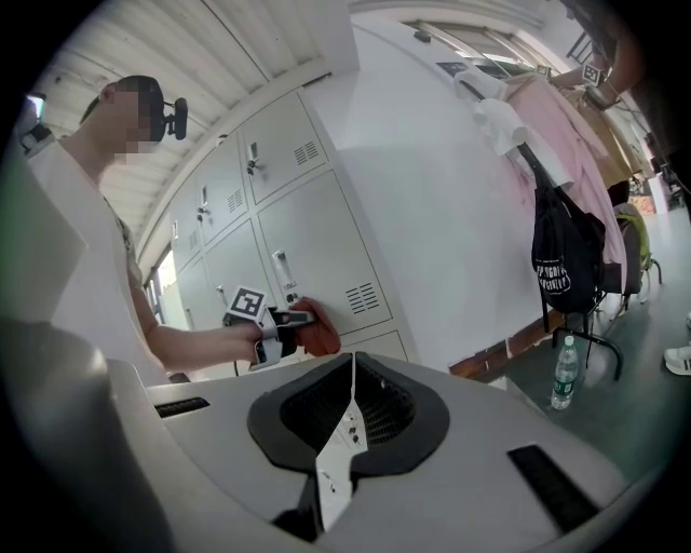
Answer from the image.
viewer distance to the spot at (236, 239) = 46.5cm
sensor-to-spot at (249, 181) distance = 45.1cm
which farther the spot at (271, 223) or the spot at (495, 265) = the spot at (495, 265)
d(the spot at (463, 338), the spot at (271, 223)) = 100.6cm
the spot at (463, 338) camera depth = 73.3cm
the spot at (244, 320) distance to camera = 26.5cm
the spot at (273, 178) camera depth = 43.2cm
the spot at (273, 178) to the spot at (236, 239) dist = 22.6cm
